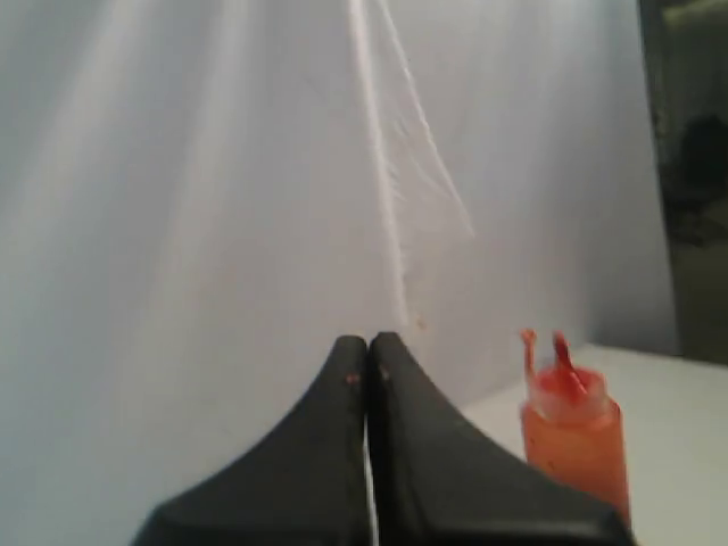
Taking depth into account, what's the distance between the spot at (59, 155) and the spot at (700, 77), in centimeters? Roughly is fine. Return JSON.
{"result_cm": 109}
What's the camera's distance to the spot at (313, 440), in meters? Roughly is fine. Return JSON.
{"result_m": 0.08}
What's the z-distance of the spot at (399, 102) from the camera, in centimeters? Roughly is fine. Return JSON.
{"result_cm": 67}
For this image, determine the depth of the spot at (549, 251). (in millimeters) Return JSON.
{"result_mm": 835}
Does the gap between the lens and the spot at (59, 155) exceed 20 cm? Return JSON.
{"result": true}
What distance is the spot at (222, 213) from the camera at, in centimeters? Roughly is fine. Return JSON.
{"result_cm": 56}
